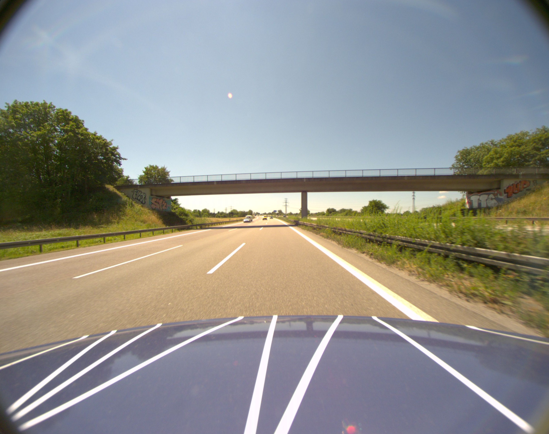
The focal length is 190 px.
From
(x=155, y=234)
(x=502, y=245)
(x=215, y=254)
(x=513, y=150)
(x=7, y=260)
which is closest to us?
(x=502, y=245)

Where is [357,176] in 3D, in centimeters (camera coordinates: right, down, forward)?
(1188, -624, 2800)

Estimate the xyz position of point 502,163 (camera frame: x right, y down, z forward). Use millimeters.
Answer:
(41378, -10199, 35079)

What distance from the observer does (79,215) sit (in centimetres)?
2405

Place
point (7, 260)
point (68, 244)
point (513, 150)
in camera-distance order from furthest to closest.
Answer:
point (513, 150) > point (68, 244) > point (7, 260)

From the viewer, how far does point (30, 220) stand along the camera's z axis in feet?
80.1

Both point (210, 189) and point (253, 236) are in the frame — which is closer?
point (253, 236)

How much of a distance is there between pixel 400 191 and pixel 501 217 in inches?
443

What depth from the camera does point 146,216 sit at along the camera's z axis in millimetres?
28918

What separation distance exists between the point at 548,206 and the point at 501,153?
19.2 m

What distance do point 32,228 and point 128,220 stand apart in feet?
27.5

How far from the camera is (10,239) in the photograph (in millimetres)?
14450

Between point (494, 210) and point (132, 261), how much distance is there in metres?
38.6

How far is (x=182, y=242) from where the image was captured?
14.2 meters

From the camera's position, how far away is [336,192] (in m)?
32.4

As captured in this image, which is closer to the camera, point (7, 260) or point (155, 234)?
point (7, 260)

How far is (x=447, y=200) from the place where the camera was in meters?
36.6

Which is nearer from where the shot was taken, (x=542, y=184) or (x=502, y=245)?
(x=502, y=245)

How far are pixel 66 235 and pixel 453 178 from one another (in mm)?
44976

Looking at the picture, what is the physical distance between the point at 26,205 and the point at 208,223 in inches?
881

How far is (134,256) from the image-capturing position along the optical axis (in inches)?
364

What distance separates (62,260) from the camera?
9.02m

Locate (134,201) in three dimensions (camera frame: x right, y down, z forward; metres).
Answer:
(-23.57, -3.03, 32.12)
